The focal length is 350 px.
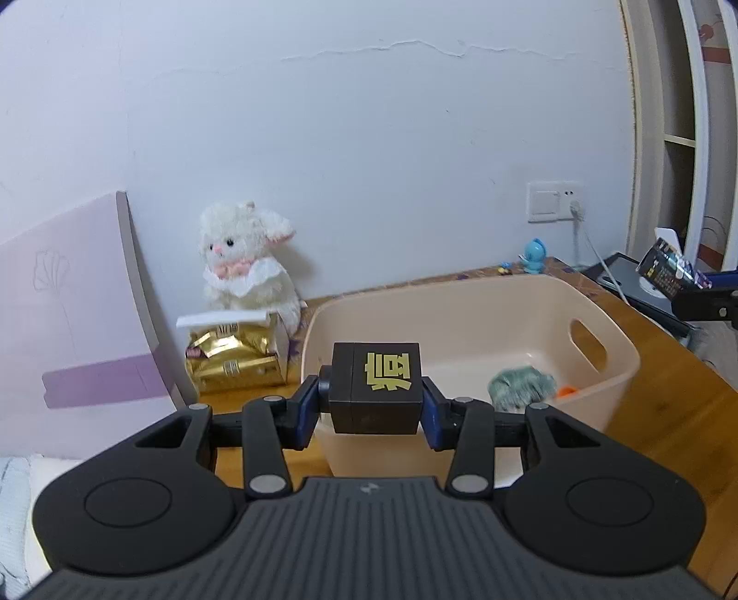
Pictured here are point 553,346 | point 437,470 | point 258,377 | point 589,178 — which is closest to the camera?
point 437,470

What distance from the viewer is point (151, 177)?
48.5 cm

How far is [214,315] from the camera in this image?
413 millimetres

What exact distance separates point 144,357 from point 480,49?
0.839m

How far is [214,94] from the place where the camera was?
1.480 ft

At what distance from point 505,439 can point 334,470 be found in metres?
0.196

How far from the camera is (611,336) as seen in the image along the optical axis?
0.901 ft

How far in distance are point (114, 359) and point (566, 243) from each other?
100.0 centimetres

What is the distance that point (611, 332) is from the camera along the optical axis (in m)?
0.276

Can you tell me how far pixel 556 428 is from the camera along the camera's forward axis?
0.274 feet

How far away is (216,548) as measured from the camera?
0.040m

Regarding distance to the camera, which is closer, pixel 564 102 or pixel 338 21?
pixel 338 21

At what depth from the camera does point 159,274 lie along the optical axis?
0.564 metres

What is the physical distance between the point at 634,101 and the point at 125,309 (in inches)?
48.72

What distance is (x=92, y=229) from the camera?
0.447 metres

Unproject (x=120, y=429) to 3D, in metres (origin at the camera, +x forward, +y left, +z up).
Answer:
(0.547, 0.523, -0.268)

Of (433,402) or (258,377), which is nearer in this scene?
(433,402)

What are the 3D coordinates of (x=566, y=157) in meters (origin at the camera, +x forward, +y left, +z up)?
(0.625, -0.434, 0.319)

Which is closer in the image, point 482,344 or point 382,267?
point 482,344

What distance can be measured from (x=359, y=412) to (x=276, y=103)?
20.86 inches

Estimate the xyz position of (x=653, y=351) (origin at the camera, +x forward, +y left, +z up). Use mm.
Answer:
(384, -427, -75)

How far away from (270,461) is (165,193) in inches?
23.35

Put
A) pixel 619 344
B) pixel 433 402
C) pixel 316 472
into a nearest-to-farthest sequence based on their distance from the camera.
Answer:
pixel 433 402 → pixel 619 344 → pixel 316 472
